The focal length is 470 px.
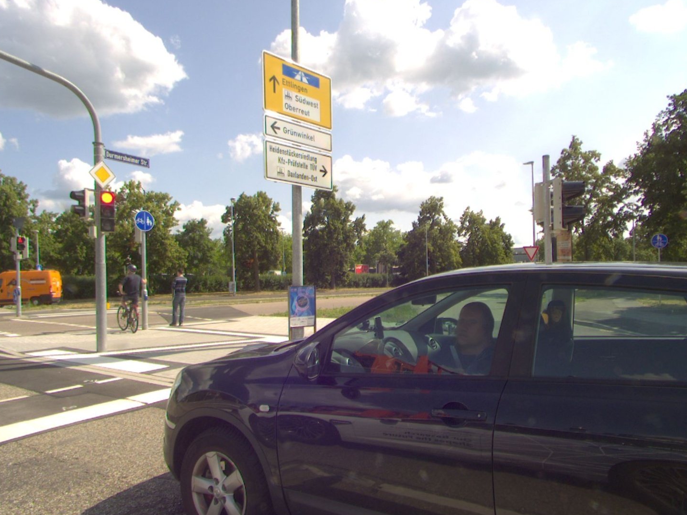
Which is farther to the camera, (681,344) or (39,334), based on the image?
(39,334)

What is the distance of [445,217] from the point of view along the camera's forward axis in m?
67.9

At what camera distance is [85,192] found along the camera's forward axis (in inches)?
378

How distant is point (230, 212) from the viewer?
46.2 m

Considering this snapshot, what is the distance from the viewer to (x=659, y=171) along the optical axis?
31498mm

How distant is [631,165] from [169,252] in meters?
36.7

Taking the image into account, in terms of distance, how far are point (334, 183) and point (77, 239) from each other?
1864 inches

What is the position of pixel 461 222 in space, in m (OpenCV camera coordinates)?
(18.86, -5.32, 74.93)

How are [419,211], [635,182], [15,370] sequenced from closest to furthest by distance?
[15,370], [635,182], [419,211]

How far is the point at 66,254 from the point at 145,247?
23.1 metres

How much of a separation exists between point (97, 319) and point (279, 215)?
3149 centimetres

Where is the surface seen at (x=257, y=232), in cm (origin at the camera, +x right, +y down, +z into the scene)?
(-819, -227, 4558)

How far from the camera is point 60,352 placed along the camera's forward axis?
9.73 meters

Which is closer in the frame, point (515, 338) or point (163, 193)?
point (515, 338)

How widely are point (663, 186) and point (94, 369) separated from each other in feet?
112

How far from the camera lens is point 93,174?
9779 millimetres

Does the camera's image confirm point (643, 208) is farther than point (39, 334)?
Yes

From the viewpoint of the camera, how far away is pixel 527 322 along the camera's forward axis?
1899 mm

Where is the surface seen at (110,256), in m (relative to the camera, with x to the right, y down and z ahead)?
(-20.28, -0.05, 41.55)

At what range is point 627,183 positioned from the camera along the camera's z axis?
109ft

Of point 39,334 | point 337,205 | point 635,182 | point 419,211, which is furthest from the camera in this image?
point 419,211

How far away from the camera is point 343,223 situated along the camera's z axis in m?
52.8

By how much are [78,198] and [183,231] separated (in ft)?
141
